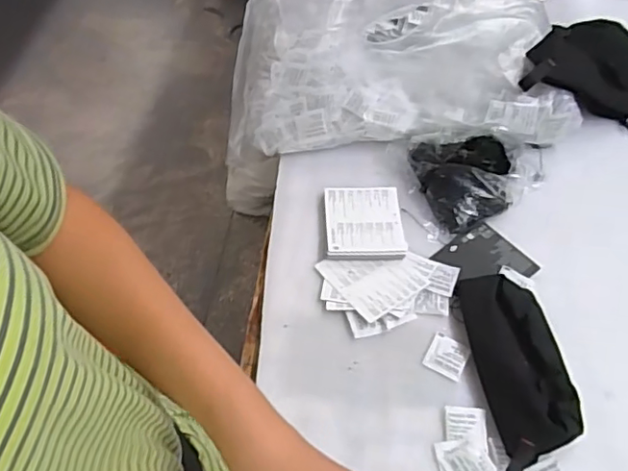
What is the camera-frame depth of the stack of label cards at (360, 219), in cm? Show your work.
Opposite edges: (324, 222), (402, 222)
Physical size across the line of sight ≈ 9.3 cm
Apparent size = 402 - 324 = 78 px
Focal length ≈ 570 px
Depth = focal length * physical size / apparent size = 570 * 9.3 / 78 = 68.0 cm
